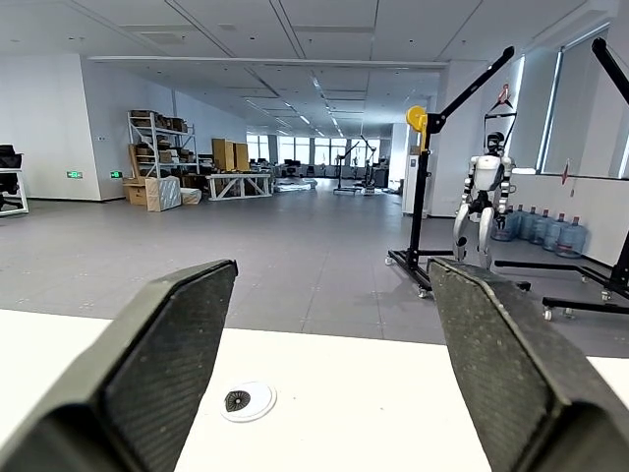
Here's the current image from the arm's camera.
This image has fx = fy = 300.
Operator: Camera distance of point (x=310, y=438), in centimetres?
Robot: 28 centimetres
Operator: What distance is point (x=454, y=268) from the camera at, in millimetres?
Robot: 84 millimetres
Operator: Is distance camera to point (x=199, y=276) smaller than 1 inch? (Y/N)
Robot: N
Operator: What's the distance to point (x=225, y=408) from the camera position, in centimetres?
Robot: 31 centimetres
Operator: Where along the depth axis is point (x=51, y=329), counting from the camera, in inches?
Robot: 17 inches
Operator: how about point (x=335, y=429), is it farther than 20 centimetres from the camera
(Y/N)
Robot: Y
